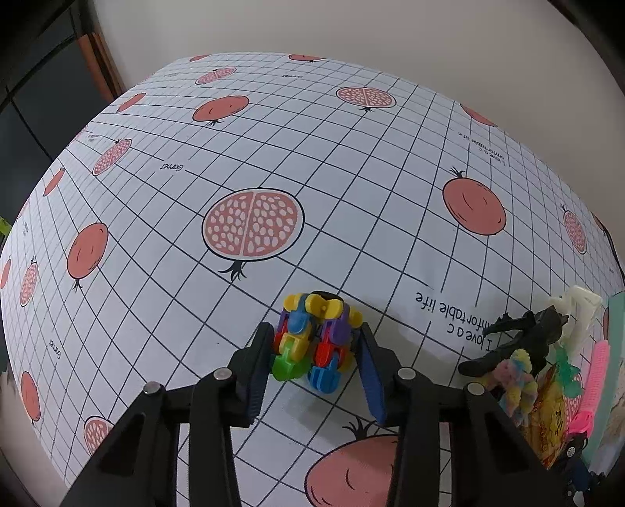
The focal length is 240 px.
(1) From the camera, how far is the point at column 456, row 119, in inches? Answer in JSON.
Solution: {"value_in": 8.5}
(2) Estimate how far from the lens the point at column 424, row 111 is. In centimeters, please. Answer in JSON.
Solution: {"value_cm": 21.7}
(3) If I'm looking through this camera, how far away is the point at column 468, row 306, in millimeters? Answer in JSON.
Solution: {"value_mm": 130}
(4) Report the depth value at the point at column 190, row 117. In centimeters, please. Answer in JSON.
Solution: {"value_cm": 22.1}
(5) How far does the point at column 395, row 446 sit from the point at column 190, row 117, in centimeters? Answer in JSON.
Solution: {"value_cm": 36.0}
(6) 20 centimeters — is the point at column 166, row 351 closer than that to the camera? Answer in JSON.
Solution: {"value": true}
